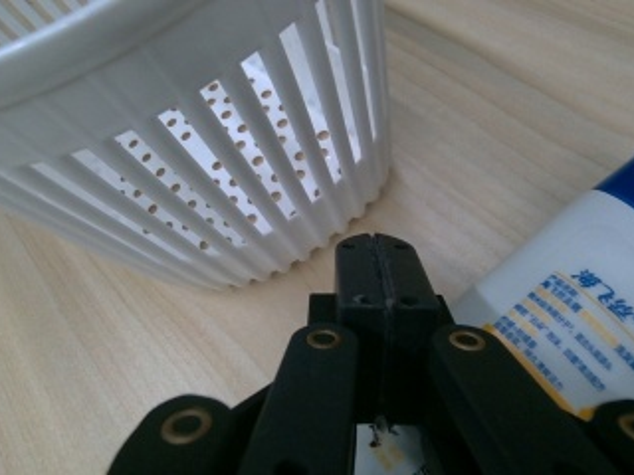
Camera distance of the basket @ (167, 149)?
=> 7.9cm
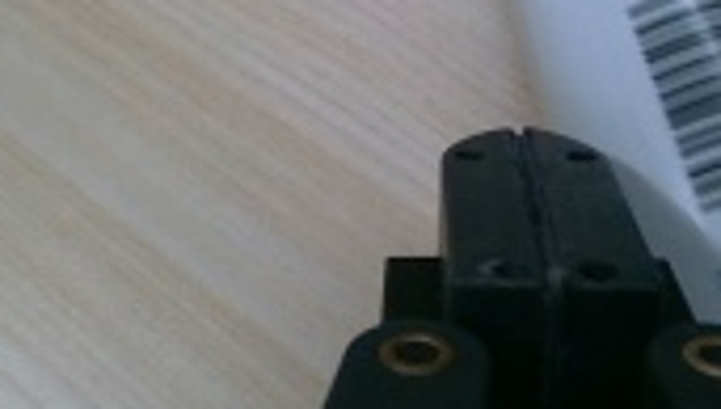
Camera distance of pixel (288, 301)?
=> 13.8cm
